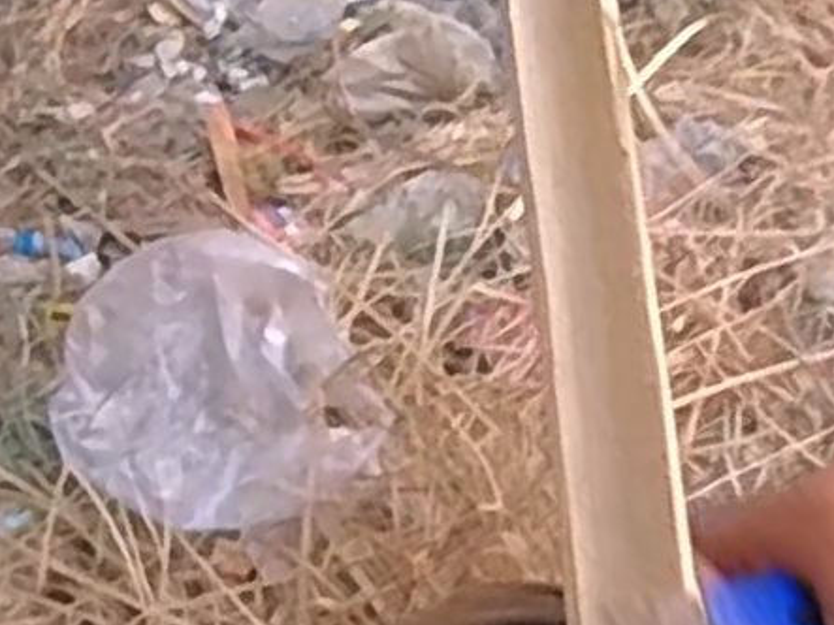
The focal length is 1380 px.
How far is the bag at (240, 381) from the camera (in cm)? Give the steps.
Edge pixels: (49, 412), (389, 414)
True size ≈ 21.9 cm
Size in pixels = sqrt((389 - 49)^2 + (414 - 412)^2) = 340 px
Distance from the camera = focal length * true size / size in pixels = 1380 * 21.9 / 340 = 88.9 cm
